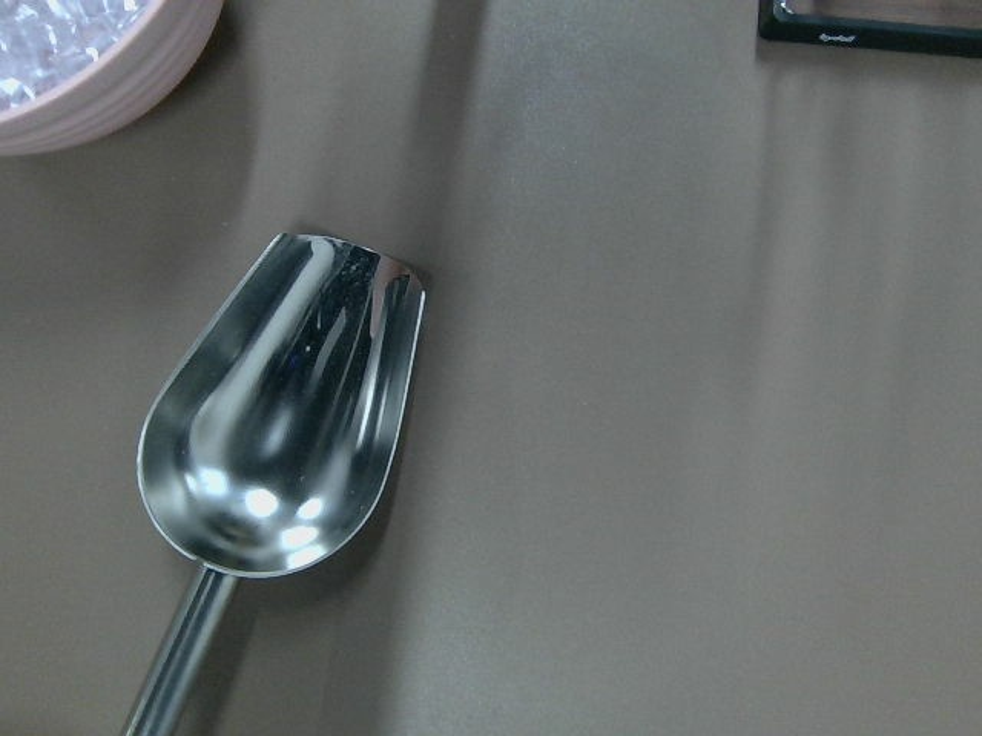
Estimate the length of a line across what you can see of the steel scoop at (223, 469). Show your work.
Real size ≈ 9.3 cm
Endpoints: (148, 415), (338, 553)
Apparent size = √((338 - 148)² + (553 - 415)²) = 235 px
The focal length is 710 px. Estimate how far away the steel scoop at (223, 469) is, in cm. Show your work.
Distance = focal length × real size / apparent size = 710 × 9.3 / 235 = 28.1 cm
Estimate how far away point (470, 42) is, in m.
0.330
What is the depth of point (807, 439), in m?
0.321
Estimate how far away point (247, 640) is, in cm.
31.4
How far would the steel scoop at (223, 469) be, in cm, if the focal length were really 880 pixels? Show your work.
Distance = focal length × real size / apparent size = 880 × 9.3 / 235 = 34.8 cm
